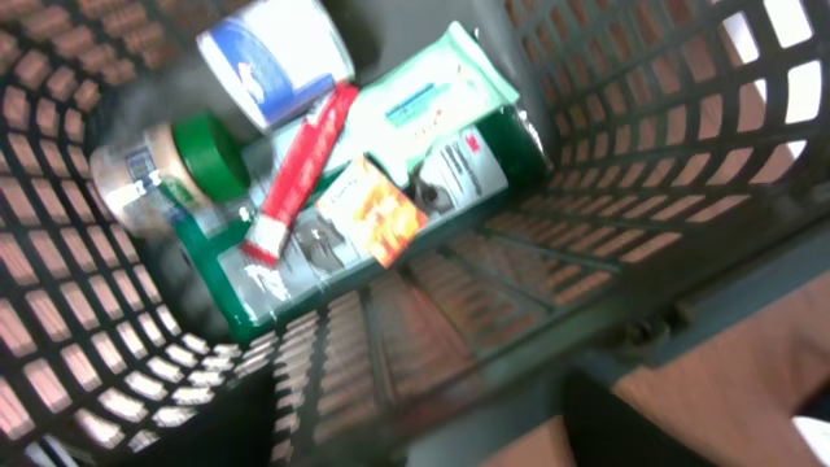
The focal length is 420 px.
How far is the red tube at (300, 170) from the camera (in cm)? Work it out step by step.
Actual span ~ 3.1 cm
Edges: (283, 162), (317, 179)
Span in the image = sqrt((317 - 283)**2 + (179 - 162)**2) = 38 px
Distance = focal length * actual span / span in the image = 420 * 3.1 / 38 = 34.3 cm
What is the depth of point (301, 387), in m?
0.212
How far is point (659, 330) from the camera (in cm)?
13.1
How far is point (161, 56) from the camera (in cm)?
32.0
